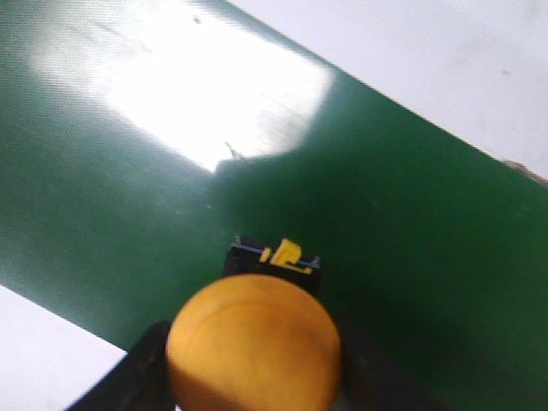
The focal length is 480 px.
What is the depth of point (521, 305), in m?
0.21
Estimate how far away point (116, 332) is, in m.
0.21
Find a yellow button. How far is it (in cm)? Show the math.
Location: (255, 348)
Edge pixels: (168, 362), (340, 362)
Size in the image = 340 − 168 = 172 px
Physical size ≈ 3.4 cm
Distance from the camera = focal length × physical size ÷ size in the image = 480 × 3.4 ÷ 172 = 9.5 cm
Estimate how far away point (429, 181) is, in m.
0.20
